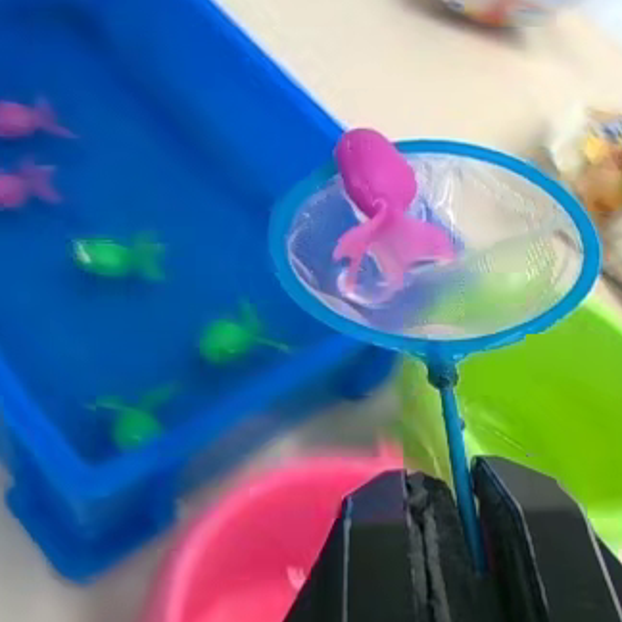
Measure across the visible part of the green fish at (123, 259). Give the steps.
True span ≈ 3.4 cm
Opposite edges: (75, 259), (158, 259)
Span in pixels = 158 − 75 = 83 px
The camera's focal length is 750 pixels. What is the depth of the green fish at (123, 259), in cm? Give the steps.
Depth = focal length × true span / span in pixels = 750 × 3.4 / 83 = 30.7 cm
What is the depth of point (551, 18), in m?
0.62
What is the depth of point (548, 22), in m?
0.62
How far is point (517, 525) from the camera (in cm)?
7.3
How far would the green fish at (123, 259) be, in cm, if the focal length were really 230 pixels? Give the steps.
Depth = focal length × true span / span in pixels = 230 × 3.4 / 83 = 9.4 cm
